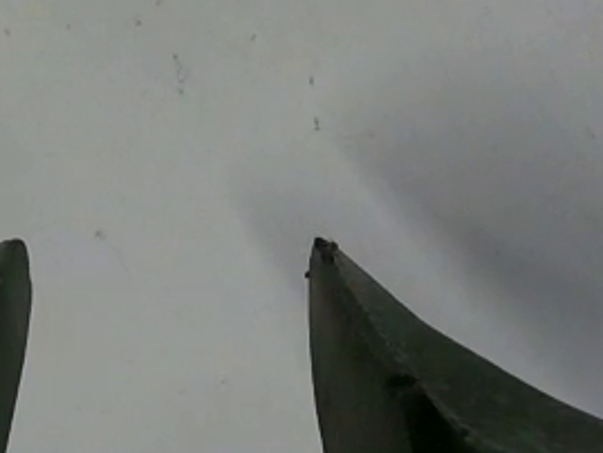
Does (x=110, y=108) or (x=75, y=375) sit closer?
(x=110, y=108)

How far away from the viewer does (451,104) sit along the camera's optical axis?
17.5 cm

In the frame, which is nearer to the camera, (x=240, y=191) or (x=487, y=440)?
(x=487, y=440)

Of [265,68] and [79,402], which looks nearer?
[265,68]

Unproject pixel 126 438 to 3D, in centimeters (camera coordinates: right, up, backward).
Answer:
(-5.7, -6.8, -28.4)

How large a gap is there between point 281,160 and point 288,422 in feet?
0.27

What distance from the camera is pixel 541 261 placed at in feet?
0.61

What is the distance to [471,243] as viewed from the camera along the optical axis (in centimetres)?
19.0

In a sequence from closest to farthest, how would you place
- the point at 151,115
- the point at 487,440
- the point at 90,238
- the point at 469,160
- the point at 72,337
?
the point at 487,440 < the point at 469,160 < the point at 151,115 < the point at 90,238 < the point at 72,337

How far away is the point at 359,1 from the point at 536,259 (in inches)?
2.48

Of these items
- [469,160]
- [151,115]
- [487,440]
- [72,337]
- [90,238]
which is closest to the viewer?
[487,440]

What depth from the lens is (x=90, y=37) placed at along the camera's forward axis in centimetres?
20.5

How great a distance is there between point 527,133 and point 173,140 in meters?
0.08

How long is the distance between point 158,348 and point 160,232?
4.2 cm

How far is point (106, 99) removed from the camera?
21.3 cm

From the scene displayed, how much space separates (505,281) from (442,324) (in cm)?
2.0

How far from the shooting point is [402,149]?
0.607ft

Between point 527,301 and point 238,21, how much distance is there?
0.277 ft

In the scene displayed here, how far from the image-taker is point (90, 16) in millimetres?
201

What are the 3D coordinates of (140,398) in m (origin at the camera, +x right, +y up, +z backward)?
(-0.050, -0.052, -0.270)

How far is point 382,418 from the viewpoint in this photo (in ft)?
0.30

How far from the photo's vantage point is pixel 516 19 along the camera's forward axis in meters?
0.16

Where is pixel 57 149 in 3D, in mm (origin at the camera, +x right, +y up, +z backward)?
(-65, 21, -229)
